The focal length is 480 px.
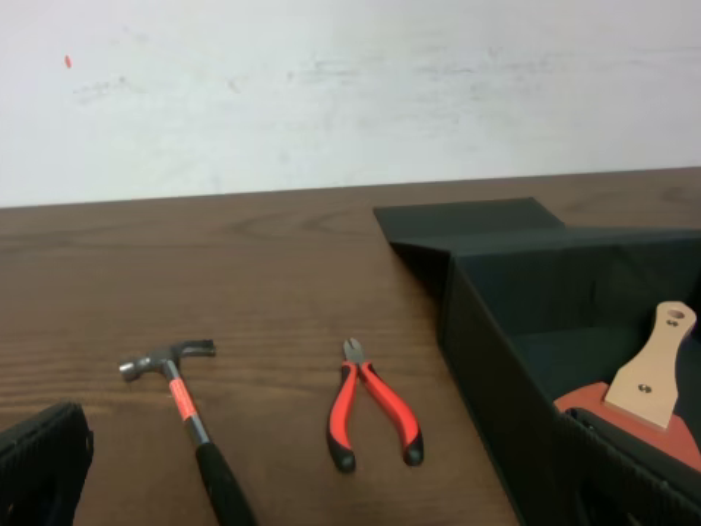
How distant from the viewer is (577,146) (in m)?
0.633

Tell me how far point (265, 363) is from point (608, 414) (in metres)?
0.223

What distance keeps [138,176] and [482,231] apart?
1.355 feet

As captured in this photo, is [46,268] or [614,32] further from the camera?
[614,32]

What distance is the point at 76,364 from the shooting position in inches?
13.35

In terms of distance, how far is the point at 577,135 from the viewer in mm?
624

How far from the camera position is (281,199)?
1.925ft

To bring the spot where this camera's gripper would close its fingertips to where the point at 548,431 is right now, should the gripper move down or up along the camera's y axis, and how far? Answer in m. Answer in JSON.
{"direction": "down", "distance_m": 0.042}

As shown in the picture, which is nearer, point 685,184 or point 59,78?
point 59,78

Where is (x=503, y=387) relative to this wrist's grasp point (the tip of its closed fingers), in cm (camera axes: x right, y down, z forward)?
(8.9, 3.4, 16.7)

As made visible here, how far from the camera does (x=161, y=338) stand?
0.366 m

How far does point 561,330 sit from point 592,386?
6.2 cm

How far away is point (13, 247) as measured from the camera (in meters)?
0.486

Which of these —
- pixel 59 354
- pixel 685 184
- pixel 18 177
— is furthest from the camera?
pixel 685 184

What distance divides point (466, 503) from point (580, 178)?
1.675ft

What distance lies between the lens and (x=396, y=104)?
0.570m

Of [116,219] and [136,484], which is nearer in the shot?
[136,484]

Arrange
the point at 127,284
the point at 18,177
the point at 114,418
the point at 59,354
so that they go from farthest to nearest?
the point at 18,177 → the point at 127,284 → the point at 59,354 → the point at 114,418

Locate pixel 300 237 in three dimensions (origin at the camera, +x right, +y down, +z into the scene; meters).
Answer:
(-0.055, -0.027, 0.504)

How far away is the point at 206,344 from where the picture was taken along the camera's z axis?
35.5cm

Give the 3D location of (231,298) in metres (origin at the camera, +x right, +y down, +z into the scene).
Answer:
(-0.105, 0.031, 0.411)

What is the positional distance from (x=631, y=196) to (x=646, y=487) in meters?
0.613

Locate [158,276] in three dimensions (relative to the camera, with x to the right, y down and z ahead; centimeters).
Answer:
(-18.3, 1.3, 43.9)

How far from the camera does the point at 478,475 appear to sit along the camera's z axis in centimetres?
27.1

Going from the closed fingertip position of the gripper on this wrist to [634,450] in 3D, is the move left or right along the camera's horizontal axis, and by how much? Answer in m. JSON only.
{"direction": "right", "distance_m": 0.051}

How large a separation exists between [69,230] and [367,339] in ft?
1.236

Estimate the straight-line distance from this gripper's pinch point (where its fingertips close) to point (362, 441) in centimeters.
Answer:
20.7
